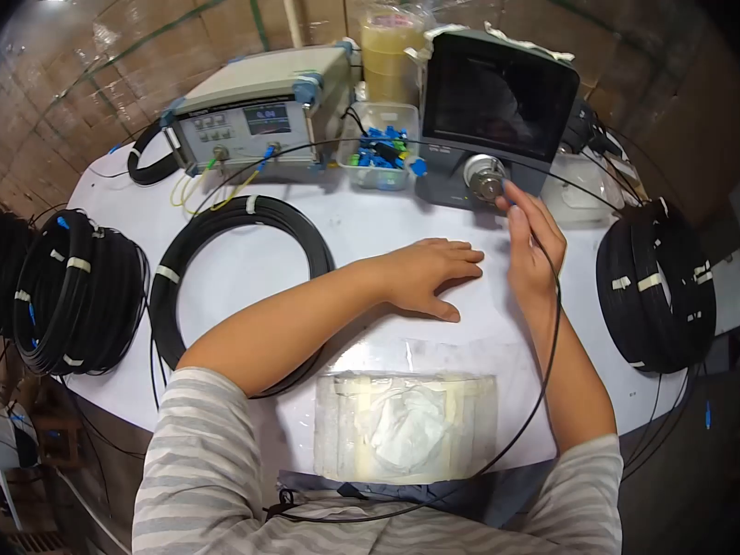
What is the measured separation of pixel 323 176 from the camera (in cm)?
47.5

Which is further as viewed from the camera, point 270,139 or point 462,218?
point 462,218

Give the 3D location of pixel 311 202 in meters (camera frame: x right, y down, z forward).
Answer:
(-0.096, -0.125, 0.457)

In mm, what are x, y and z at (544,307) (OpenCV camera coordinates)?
(202, 34, 284)

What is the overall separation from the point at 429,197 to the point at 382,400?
1.019 feet

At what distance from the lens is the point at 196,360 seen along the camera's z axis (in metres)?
0.25

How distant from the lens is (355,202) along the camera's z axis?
0.46 metres

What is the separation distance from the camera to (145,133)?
535 millimetres

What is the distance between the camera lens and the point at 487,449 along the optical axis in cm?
29.8

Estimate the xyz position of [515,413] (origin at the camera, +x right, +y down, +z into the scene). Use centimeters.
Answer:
(20.2, 18.5, 32.3)

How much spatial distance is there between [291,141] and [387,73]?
207 mm

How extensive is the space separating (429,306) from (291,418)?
0.23 m

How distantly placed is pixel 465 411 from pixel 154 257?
59.1 centimetres

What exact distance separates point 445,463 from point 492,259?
296mm

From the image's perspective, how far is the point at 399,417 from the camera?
29.8 centimetres

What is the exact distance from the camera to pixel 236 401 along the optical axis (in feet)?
0.80

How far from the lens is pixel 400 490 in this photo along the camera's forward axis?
1.253 ft

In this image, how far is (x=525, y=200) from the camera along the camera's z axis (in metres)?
0.27

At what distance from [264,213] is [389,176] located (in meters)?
0.20
